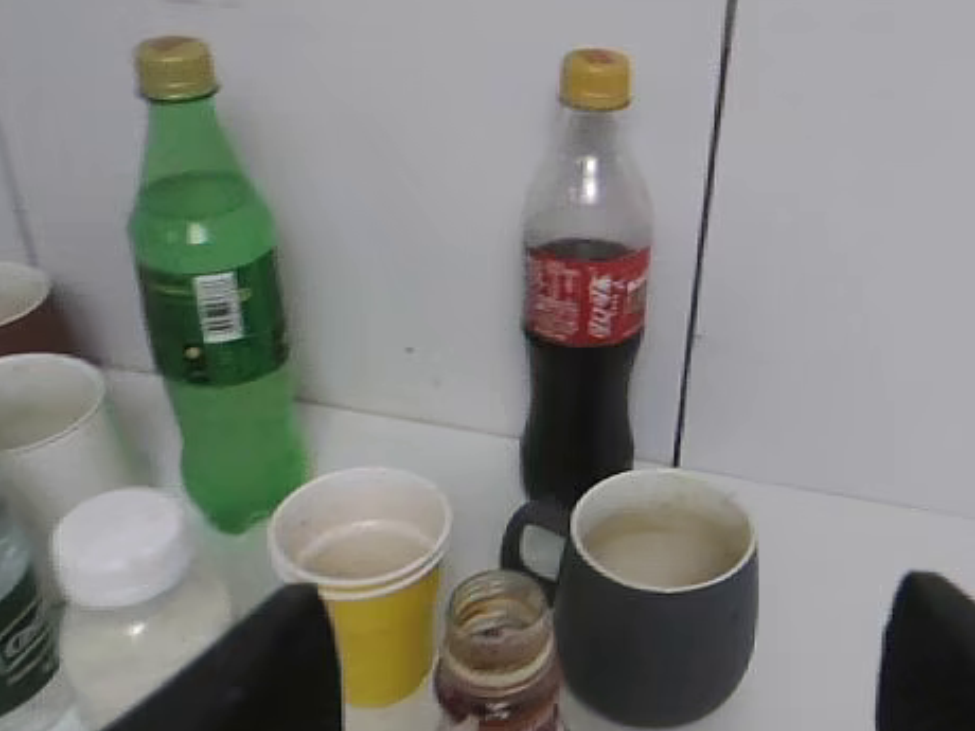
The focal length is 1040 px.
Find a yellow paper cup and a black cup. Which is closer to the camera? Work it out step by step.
Yellow paper cup: at (361, 535), depth: about 45.3 cm
Black cup: at (653, 590), depth: about 39.7 cm
Compare the depths: 39.7 < 45.3
Closer to the camera: black cup
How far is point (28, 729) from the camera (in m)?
0.417
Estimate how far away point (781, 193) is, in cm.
48.8
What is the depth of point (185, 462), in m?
0.518
